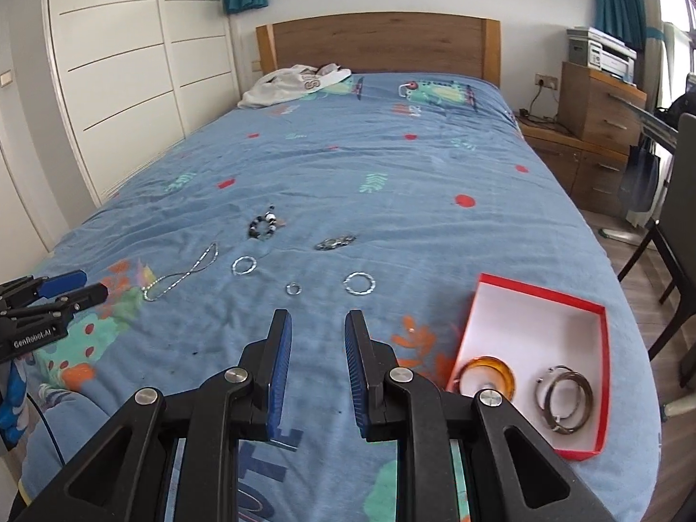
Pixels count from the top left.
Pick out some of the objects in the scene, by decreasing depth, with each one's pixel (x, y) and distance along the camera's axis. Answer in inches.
1. white cloth: [279, 85]; 57.7 in
2. amber bangle: [507, 377]; 10.2 in

